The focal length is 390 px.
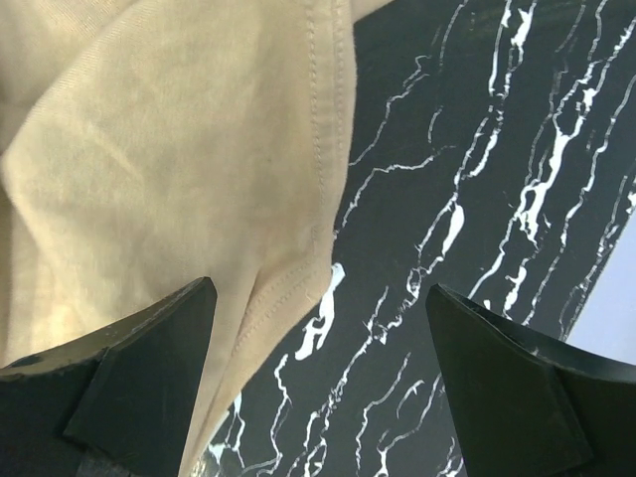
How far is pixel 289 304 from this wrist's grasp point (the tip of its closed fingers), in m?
0.02

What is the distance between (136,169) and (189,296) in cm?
4.5

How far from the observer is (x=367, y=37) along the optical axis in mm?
158

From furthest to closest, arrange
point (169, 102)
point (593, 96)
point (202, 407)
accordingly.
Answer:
1. point (593, 96)
2. point (202, 407)
3. point (169, 102)

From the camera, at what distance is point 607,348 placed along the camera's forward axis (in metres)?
0.31

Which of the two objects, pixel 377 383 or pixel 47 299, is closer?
pixel 47 299

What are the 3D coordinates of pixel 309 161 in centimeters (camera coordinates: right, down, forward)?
(-0.5, -3.1, 14.9)

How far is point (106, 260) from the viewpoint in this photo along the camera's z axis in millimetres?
129

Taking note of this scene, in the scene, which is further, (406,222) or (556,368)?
(406,222)

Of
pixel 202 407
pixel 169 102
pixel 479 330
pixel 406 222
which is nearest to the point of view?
pixel 479 330

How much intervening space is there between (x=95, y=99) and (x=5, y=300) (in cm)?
7.5

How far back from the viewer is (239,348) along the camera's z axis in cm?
16.7

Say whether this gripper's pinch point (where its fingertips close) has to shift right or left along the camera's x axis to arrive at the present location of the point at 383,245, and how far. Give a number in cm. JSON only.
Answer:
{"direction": "right", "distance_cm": 3.2}

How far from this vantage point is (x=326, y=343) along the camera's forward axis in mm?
198

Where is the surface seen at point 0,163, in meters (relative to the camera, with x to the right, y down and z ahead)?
(-0.093, -0.023, 0.111)

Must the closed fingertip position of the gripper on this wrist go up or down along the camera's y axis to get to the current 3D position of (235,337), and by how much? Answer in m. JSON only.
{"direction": "down", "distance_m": 0.020}

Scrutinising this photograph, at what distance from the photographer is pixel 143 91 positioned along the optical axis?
12.0cm

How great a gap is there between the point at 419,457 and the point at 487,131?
21.1 centimetres

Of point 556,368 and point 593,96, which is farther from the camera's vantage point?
point 593,96

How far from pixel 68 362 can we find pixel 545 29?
0.777 ft

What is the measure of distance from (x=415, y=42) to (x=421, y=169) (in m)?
0.06

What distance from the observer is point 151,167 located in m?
0.13

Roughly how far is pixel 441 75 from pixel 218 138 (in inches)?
4.23

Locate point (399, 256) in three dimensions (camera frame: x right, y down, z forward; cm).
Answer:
(4.0, 0.7, 19.9)

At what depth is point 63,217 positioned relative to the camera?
0.12 metres

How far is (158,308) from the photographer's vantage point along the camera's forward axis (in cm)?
11.4

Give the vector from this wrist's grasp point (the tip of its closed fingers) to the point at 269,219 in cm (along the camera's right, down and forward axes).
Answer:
(-1.9, -2.9, 0.4)
